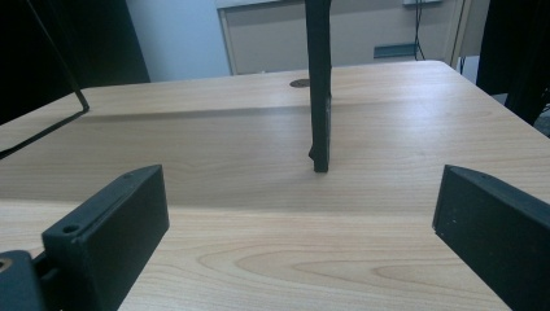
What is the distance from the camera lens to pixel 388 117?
0.375 m

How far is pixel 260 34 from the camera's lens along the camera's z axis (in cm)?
159.1

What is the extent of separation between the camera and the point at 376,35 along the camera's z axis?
4.845ft

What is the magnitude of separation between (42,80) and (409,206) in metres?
1.626

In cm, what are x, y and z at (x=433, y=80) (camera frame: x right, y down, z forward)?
(26.8, -12.6, 46.8)

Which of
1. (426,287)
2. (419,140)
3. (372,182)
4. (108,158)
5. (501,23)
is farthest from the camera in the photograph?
(501,23)

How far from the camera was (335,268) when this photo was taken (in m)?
0.189

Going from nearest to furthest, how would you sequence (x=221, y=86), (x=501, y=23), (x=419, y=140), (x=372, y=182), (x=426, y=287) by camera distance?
(x=426, y=287)
(x=372, y=182)
(x=419, y=140)
(x=221, y=86)
(x=501, y=23)

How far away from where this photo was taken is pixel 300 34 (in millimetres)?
1549

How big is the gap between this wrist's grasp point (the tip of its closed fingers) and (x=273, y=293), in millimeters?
103

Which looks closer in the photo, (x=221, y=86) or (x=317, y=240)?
(x=317, y=240)

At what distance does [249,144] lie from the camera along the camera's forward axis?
35.8cm

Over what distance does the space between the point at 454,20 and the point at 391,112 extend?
135.7cm

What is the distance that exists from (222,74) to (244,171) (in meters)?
1.552

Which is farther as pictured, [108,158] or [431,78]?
[431,78]

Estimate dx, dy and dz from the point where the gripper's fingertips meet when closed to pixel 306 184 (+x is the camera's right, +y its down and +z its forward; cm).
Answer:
(2.3, 1.9, 15.9)

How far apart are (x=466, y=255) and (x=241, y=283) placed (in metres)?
0.142

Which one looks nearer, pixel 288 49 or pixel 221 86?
pixel 221 86

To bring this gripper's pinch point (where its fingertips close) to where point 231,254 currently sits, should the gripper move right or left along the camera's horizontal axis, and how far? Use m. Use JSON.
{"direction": "left", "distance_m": 0.041}

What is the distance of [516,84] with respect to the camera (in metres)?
1.176

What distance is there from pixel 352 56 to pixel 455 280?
61.30 inches

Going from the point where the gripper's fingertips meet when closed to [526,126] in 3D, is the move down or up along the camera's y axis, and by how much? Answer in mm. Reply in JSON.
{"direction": "up", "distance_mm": 42}

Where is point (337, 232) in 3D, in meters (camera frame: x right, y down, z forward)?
(0.049, 0.058, 0.216)

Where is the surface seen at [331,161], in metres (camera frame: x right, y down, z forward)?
(0.062, 0.005, 0.302)

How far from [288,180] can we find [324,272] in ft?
0.359

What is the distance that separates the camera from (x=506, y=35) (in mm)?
1163

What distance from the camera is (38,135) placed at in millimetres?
468
